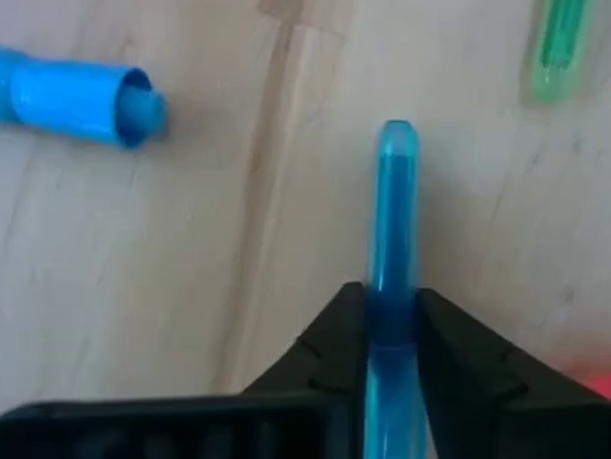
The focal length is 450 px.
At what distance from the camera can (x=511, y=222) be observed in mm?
96

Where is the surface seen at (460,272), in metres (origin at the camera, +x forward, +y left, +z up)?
(0.099, -0.035, -0.010)

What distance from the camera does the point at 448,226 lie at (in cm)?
9.8

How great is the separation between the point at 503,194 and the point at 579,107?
2.5 cm

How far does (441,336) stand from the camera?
78 millimetres

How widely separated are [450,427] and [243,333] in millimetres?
52

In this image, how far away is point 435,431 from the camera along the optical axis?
8.3 centimetres

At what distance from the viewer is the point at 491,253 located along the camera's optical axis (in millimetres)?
98

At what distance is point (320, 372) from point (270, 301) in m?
0.042

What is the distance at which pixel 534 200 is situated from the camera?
0.095 meters

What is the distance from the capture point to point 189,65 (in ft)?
0.338

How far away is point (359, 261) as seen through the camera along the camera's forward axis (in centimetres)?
10.2

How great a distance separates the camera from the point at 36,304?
11.2 centimetres

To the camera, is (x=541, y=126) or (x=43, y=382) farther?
(x=43, y=382)

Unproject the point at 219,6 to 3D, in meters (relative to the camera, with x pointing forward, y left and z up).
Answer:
(0.101, 0.019, 0.049)

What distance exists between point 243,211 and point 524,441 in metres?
0.073

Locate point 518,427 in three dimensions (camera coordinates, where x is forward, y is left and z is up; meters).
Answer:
(0.051, -0.026, -0.024)

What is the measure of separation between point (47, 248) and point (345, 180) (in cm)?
7.1
